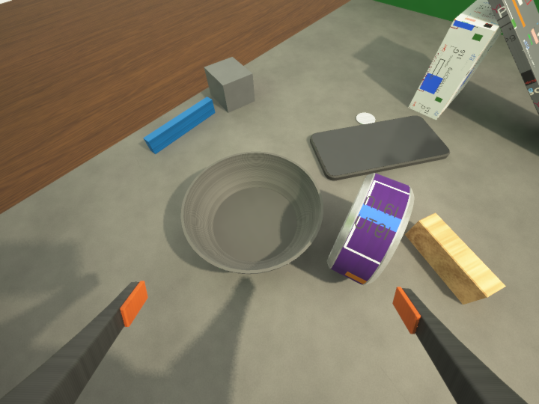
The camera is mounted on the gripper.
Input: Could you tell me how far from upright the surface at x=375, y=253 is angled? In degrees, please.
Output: 40
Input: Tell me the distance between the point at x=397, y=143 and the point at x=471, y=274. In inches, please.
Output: 7
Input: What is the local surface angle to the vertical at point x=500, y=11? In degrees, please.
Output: 0
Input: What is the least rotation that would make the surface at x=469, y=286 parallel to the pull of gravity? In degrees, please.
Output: 0
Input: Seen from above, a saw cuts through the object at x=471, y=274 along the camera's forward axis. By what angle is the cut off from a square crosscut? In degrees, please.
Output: 66
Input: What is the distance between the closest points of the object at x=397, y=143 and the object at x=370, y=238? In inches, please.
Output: 2
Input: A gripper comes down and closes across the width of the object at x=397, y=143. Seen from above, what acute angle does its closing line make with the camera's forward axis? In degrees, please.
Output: 13
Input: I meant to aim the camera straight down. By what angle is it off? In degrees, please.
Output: 33
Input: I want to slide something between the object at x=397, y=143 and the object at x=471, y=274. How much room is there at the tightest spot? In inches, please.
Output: 3
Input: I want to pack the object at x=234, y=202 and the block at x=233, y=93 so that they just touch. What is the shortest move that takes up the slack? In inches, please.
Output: 5
